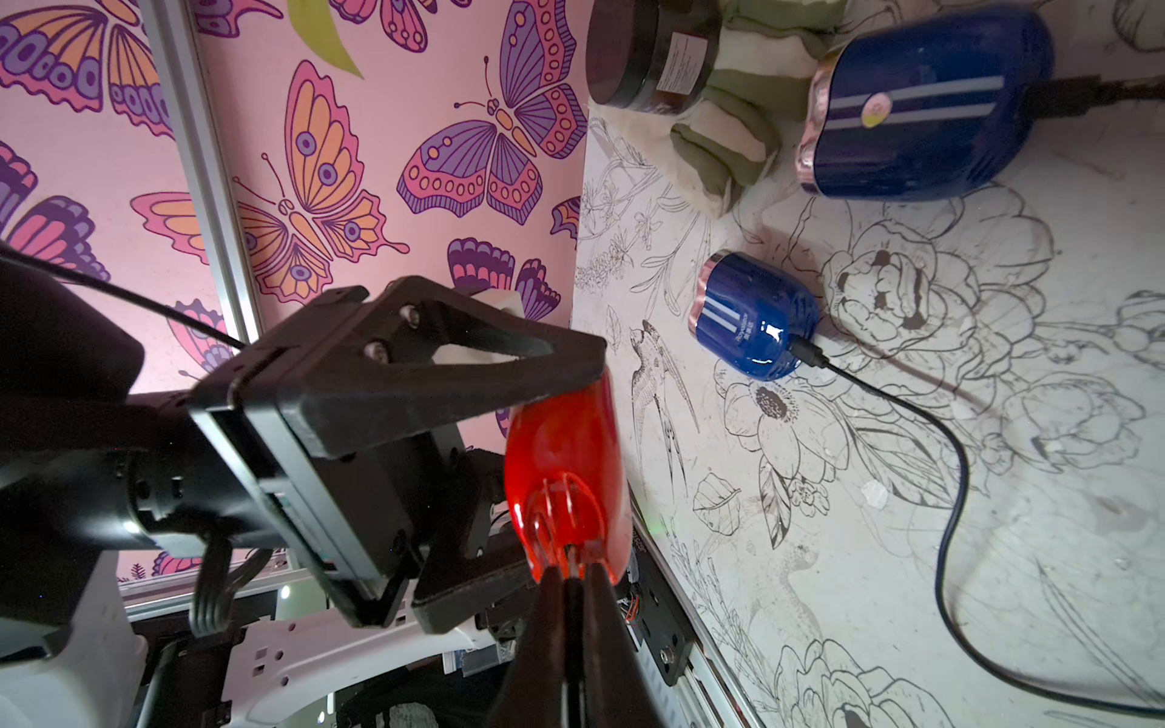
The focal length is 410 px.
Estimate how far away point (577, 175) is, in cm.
56.3
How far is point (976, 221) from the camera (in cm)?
14.8
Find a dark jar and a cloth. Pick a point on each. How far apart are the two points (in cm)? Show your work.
Dark jar: pixel (653, 41), depth ≈ 23.5 cm
Cloth: pixel (713, 147), depth ≈ 25.1 cm
Difference across the image ≈ 6.4 cm
Depth difference = 25.1 - 23.5 = 1.6 cm
Straight-line distance = √(difference across the image² + depth difference²) = √(6.4² + 1.6²) = 6.6 cm
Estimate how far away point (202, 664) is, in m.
0.31
